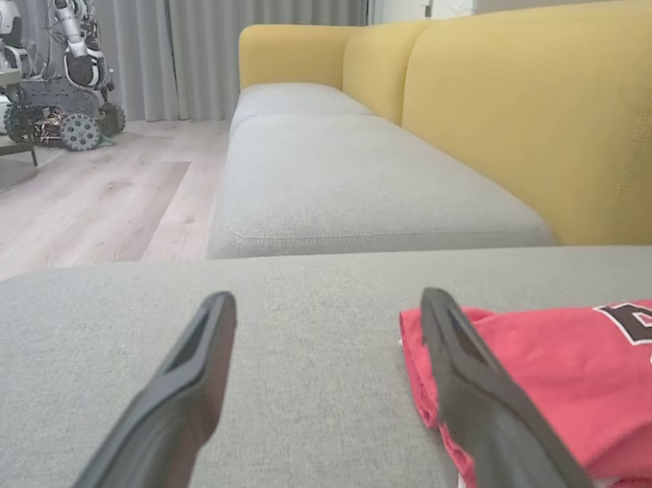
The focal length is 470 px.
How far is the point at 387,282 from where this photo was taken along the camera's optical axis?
0.47 metres

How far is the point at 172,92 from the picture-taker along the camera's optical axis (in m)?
3.55

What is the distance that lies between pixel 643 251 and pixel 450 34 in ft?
3.22

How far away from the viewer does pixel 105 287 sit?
1.524ft

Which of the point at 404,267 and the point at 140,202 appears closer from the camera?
the point at 404,267

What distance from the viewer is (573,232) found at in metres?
0.79

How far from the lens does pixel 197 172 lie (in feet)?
7.45

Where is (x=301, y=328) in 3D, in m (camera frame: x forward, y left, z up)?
(0.384, 0.020, -0.070)

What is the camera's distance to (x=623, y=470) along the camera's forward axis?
230 mm

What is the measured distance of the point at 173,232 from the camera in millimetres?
1561

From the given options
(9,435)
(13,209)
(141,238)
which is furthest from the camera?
(13,209)

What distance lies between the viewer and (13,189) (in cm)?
194.9

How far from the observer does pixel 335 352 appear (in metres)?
0.35

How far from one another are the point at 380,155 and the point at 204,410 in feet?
3.22

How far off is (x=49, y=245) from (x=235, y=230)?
1.01 metres

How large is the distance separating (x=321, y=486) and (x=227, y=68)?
3.68 m

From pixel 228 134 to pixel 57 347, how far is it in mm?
2913

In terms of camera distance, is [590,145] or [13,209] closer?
[590,145]

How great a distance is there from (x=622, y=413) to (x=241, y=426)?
22.3 centimetres

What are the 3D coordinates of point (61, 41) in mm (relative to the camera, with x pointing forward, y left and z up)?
(2583, 1450, 1114)

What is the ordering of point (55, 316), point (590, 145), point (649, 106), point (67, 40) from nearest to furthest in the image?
1. point (55, 316)
2. point (649, 106)
3. point (590, 145)
4. point (67, 40)

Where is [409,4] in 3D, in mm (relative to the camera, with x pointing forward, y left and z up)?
(2546, -444, 1280)

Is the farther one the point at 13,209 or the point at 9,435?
the point at 13,209
